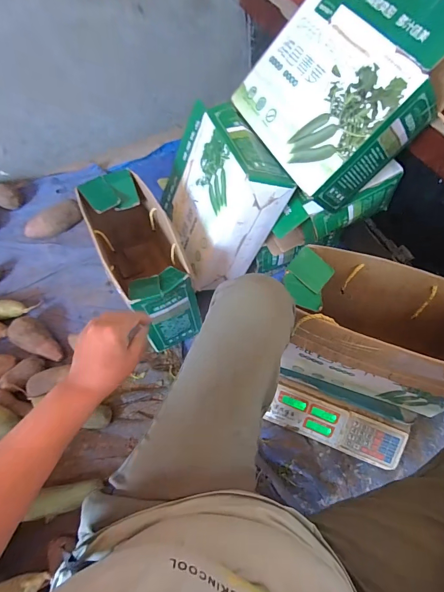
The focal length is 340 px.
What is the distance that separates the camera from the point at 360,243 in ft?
3.291

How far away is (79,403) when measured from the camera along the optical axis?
0.376 meters

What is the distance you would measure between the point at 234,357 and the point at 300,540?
0.202 meters

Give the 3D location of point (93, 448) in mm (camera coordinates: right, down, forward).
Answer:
(-289, 352, 792)

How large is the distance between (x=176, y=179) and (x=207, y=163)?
175mm

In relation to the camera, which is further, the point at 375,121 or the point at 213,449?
the point at 375,121

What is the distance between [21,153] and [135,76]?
1.400ft

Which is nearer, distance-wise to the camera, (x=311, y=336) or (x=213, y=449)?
(x=213, y=449)

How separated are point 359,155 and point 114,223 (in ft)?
2.075

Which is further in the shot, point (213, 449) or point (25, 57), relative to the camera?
point (25, 57)

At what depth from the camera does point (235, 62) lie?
1180 millimetres

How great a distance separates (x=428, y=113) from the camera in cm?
60.2

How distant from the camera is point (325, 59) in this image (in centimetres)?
65.3

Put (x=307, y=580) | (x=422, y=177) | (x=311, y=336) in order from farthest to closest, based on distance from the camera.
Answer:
(x=422, y=177) → (x=311, y=336) → (x=307, y=580)

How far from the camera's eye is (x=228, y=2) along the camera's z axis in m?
1.059

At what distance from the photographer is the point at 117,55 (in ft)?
3.456

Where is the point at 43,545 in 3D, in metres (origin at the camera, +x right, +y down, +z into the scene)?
(-0.343, 0.487, 0.670)

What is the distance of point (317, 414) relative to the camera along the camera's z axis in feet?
2.395

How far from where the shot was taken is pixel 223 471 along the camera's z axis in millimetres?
396

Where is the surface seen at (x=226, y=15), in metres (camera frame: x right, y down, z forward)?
(0.021, -0.839, 1.079)

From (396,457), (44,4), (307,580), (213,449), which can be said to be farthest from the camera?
(44,4)

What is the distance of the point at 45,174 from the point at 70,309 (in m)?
0.518

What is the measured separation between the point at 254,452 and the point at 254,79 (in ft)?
2.472
